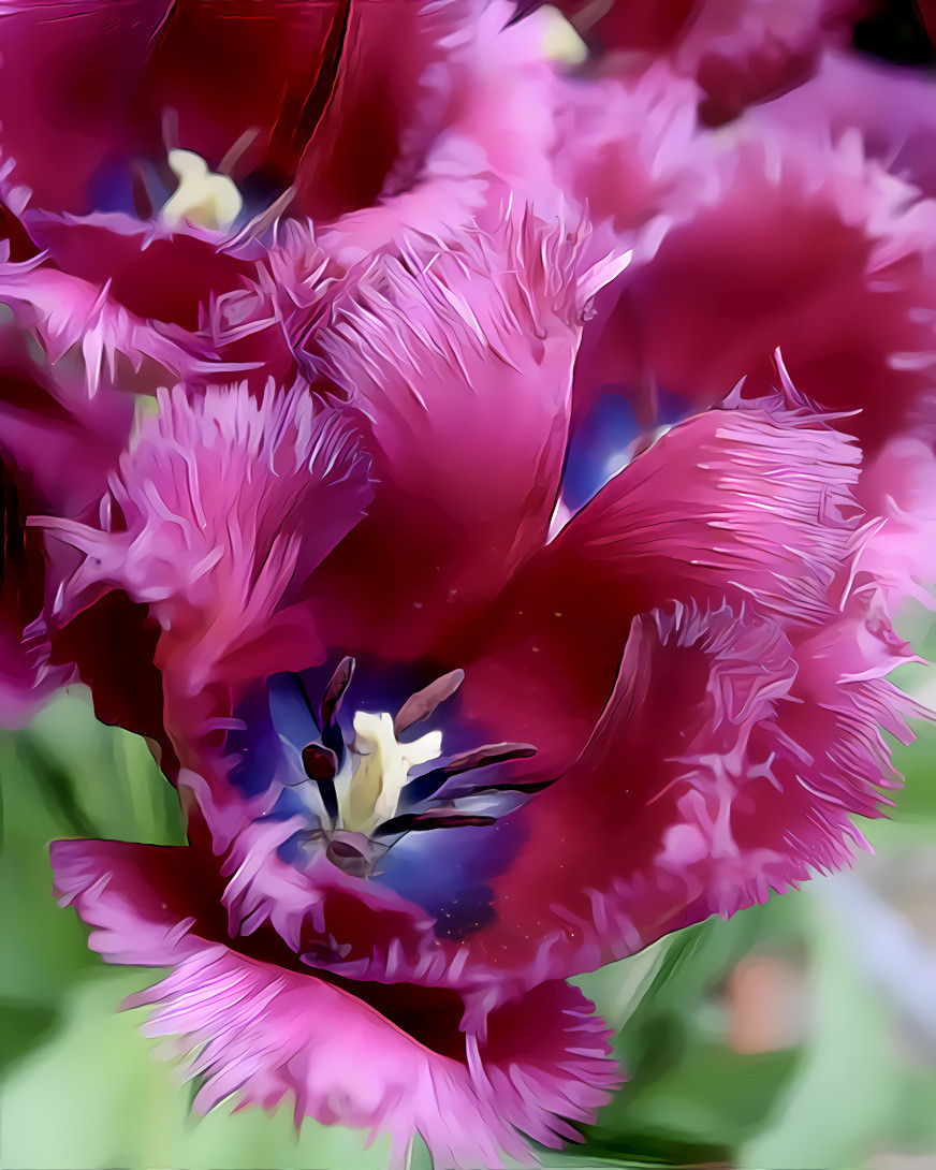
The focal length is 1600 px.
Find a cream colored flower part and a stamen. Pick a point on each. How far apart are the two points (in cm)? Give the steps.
Cream colored flower part: pixel (381, 770), depth ≈ 23.0 cm
Stamen: pixel (472, 764), depth ≈ 23.1 cm
Difference in the image plane ≈ 1.3 cm
Depth difference = 23.1 - 23.0 = 0.1 cm
Distance = √(difference in the image plane² + depth difference²) = √(1.3² + 0.1²) = 1.3 cm
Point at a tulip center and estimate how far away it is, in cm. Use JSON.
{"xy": [388, 780], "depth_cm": 22.9}
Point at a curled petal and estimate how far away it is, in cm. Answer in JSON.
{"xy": [697, 789], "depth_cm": 20.8}
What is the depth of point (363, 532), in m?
0.223
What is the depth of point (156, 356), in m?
0.210
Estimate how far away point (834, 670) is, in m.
0.217
